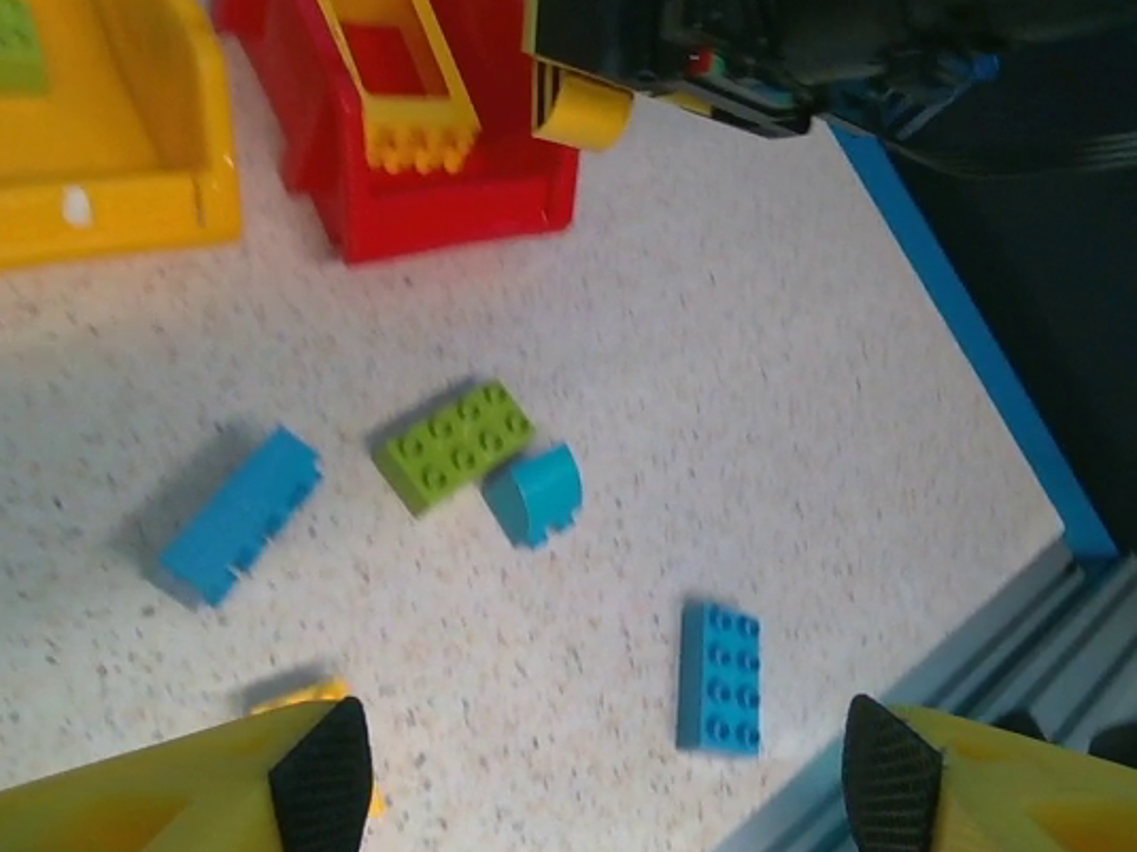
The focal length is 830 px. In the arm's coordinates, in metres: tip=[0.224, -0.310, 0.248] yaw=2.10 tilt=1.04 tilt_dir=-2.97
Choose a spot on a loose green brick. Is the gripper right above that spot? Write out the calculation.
Loose green brick: at (453, 447)
Spot straight below the gripper: (246, 817)
Gap right in the picture ≈ 0.052 m
Gap up in the picture ≈ 0.142 m
Picture right, in the arm's axes = (cos(yaw), sin(yaw)) = (cos(2.10), sin(2.10)) = (-0.505, 0.863)
Picture up, in the arm's axes = (-sin(yaw), cos(yaw)) = (-0.863, -0.505)
Move = gap right × picture right + gap up × picture up = 0.052 × (-0.505, 0.863) + 0.142 × (-0.863, -0.505) = (-0.149, -0.027) m
Goal = tip + move = (0.224, -0.310) + (-0.149, -0.027) = (0.075, -0.337) m
Length of the move = √((-0.149)² + (-0.027)²) = 0.151 m
Lined up (within 0.02 m)? 0.151 ≥ 0.02, so no
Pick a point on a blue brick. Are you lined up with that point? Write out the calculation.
Blue brick: at (239, 515)
Spot straight below the gripper: (246, 817)
Gap right in the picture ≈ -0.024 m
Gap up in the picture ≈ 0.093 m
Picture right, in the arm's axes = (cos(yaw), sin(yaw)) = (cos(2.10), sin(2.10)) = (-0.505, 0.863)
Picture up, in the arm's axes = (-sin(yaw), cos(yaw)) = (-0.863, -0.505)
Move = gap right × picture right + gap up × picture up = -0.024 × (-0.505, 0.863) + 0.093 × (-0.863, -0.505) = (-0.068, -0.068) m
Goal = tip + move = (0.224, -0.310) + (-0.068, -0.068) = (0.156, -0.378) m
Length of the move = √((-0.068)² + (-0.068)²) = 0.096 m
Lined up (within 0.02 m)? 0.096 ≥ 0.02, so no
